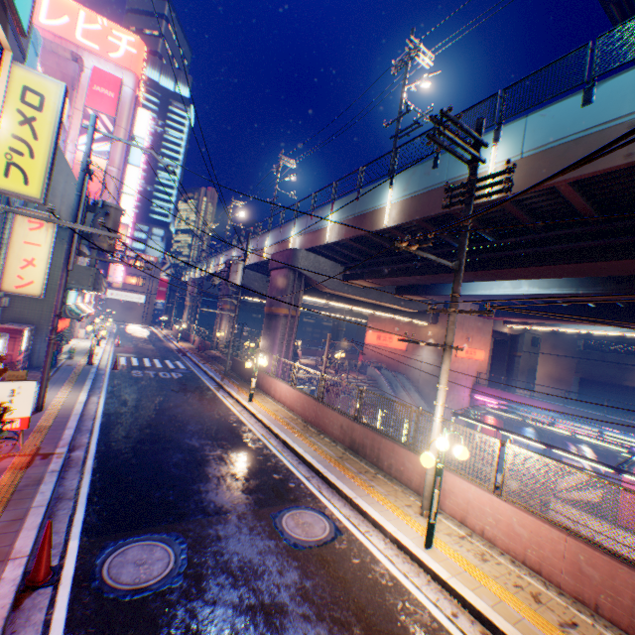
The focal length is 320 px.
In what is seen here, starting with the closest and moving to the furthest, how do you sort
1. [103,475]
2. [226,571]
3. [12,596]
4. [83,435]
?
[12,596]
[226,571]
[103,475]
[83,435]

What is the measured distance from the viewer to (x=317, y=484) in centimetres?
882

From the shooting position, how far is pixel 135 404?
43.3 feet

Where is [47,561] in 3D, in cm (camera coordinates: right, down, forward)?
(-396, 357, 465)

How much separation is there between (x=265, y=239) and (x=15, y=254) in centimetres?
1822

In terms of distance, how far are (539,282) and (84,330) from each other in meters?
34.0

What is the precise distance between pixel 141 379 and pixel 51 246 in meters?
7.92

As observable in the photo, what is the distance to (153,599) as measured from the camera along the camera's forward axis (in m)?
4.64

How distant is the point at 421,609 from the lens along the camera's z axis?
521 centimetres

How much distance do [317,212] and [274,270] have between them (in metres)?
5.43

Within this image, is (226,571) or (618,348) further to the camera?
(618,348)

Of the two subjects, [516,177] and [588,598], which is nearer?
[588,598]

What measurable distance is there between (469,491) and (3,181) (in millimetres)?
11933

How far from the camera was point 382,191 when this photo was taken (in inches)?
615

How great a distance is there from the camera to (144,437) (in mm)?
10156

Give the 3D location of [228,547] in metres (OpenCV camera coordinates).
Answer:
(-1.66, 4.29, 5.93)

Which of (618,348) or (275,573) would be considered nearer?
(275,573)

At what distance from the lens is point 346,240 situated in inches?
715

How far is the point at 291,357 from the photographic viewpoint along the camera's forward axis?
864 inches

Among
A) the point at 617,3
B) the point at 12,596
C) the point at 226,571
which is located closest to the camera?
the point at 12,596

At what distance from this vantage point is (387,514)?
24.7 ft

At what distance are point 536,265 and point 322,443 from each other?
10.7 meters

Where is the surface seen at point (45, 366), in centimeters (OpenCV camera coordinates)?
(-889, 160, 1037)
